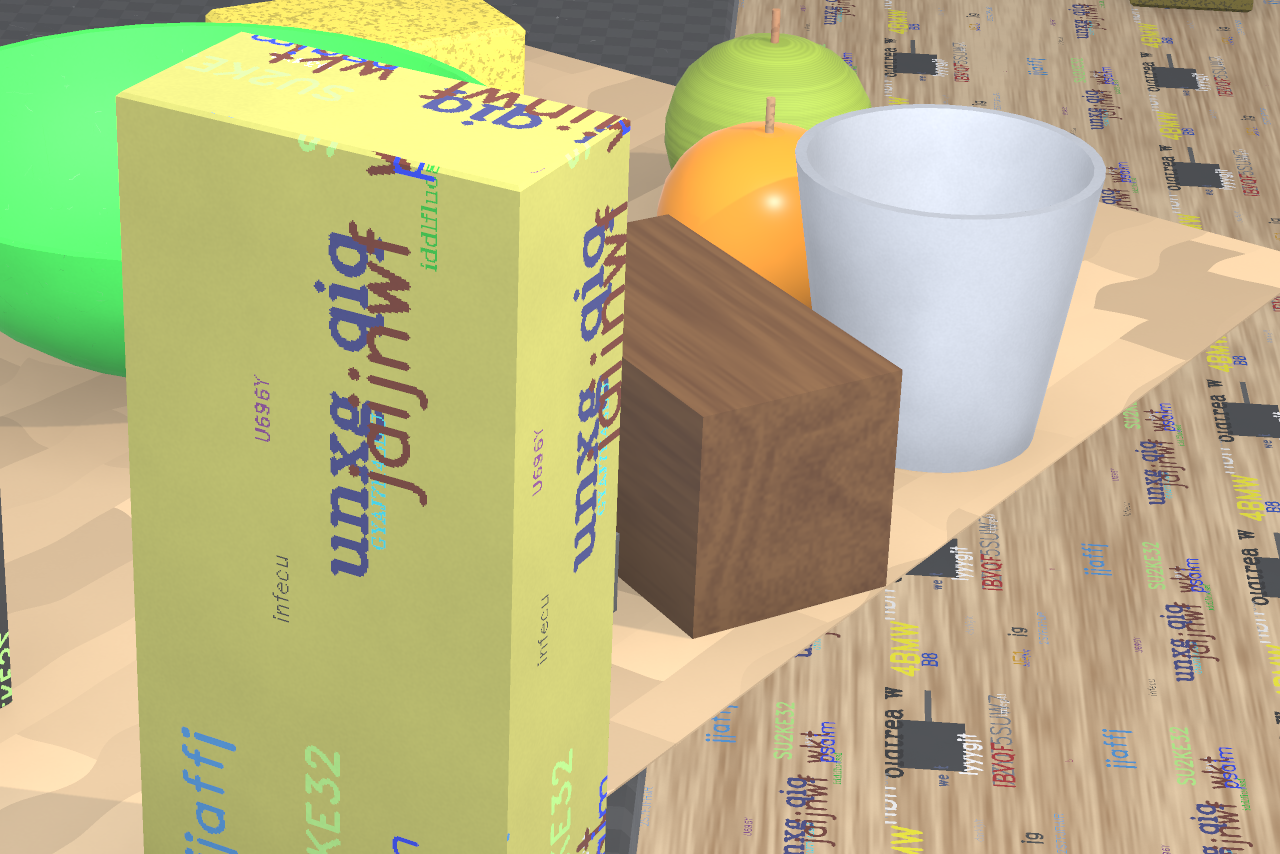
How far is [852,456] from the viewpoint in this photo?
79.1 centimetres

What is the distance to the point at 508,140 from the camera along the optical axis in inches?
23.10

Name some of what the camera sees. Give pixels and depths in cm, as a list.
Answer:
- block (745,441): 77.1 cm

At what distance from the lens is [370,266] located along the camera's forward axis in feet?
1.933

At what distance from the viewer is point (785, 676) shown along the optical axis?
1955 millimetres

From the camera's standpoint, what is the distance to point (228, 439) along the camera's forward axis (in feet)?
2.036

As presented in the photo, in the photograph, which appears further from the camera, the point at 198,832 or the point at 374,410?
the point at 198,832

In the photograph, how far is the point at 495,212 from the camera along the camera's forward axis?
22.51 inches

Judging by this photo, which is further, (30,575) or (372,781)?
(30,575)

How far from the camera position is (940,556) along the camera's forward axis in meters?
2.095

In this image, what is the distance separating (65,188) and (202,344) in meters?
0.371

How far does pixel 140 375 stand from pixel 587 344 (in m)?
0.087

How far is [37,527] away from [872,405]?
210mm

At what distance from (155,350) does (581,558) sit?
8.9cm

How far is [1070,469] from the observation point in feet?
7.252

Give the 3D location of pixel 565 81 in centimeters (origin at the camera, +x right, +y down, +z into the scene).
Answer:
(-2.5, -11.7, 112.2)

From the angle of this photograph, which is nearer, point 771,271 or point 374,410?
point 374,410

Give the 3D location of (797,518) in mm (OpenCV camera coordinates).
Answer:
(37, 22, 789)
